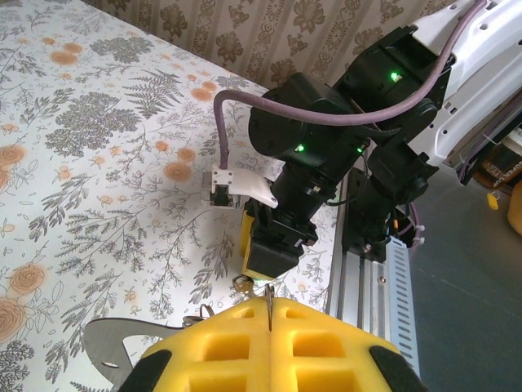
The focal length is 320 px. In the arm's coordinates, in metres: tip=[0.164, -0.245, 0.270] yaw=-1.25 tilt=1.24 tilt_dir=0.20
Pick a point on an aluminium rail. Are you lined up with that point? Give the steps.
Aluminium rail: at (359, 269)
Going straight down, the gripper lands: below the image
Error right in the image: about 0.229 m
Error up in the image: about 0.205 m
Image right, in the arm's axes = (cos(yaw), sin(yaw)) = (cos(-1.25), sin(-1.25)) = (0.315, -0.949)
Image up, in the arm's axes = (-sin(yaw), cos(yaw)) = (0.949, 0.315)
Move = error right * image right + error up * image up = 0.229 * (0.315, -0.949) + 0.205 * (0.949, 0.315) = (0.267, -0.153) m
New position = tip + move = (0.164, -0.245) + (0.267, -0.153) = (0.431, -0.398) m
Distance to move = sqrt(0.267^2 + (-0.153)^2) = 0.308 m
Lined up (within 0.02 m)? 0.308 >= 0.02, so no
